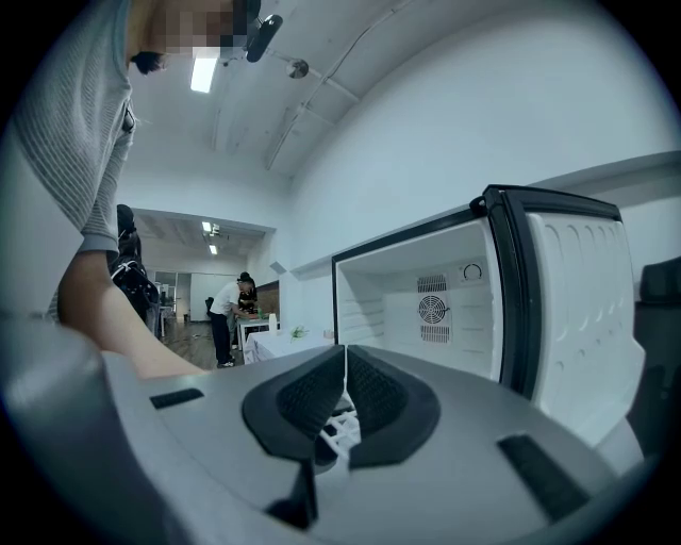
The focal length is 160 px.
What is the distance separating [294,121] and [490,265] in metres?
2.403

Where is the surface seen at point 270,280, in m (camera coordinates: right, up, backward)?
(-1.488, -0.228, -3.101)

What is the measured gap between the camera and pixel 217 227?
3.472 metres

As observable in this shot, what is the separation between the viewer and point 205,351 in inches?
94.45

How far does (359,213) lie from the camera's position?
1.194 metres

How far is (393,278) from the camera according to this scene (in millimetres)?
557

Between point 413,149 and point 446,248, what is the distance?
2.967ft

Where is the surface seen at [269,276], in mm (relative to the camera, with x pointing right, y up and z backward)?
(-1552, -146, -3184)

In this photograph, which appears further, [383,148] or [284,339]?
[284,339]

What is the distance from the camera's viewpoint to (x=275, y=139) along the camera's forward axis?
1.932 metres

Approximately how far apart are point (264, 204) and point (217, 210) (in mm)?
687

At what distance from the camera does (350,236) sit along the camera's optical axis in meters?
1.256

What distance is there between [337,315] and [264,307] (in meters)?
3.592

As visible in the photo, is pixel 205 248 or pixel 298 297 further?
pixel 205 248

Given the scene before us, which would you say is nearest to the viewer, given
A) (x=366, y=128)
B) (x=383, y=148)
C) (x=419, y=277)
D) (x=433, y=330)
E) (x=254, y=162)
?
(x=433, y=330)

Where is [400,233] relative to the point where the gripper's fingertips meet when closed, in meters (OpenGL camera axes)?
(0.121, 0.125, -0.206)

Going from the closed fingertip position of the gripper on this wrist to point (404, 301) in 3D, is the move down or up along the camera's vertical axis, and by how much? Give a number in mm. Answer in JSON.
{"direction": "down", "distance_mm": 55}

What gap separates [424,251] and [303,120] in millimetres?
2267

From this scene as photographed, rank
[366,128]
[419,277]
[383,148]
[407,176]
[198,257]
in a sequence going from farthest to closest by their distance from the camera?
1. [198,257]
2. [366,128]
3. [383,148]
4. [407,176]
5. [419,277]

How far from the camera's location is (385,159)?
100.2cm

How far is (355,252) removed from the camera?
41.6 centimetres

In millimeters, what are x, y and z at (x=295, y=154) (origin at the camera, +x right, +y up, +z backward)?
(-743, 1741, -2098)

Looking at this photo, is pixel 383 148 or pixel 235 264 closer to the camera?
pixel 383 148

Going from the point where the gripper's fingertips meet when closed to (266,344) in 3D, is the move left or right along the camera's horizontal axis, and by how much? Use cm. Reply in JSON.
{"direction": "left", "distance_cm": 59.8}

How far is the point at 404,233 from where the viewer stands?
30.5 cm

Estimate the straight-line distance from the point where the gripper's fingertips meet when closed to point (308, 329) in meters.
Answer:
1.732

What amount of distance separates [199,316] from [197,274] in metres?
1.414
